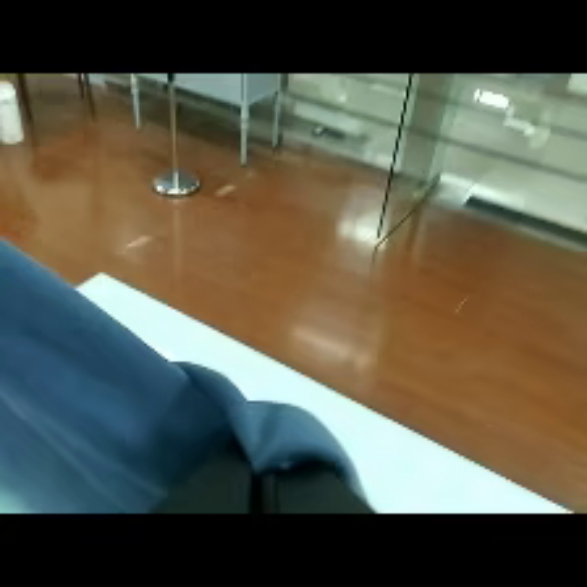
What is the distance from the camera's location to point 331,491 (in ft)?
0.469

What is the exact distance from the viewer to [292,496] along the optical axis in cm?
14.3

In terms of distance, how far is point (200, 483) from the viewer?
147 millimetres

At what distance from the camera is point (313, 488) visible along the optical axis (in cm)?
14.4
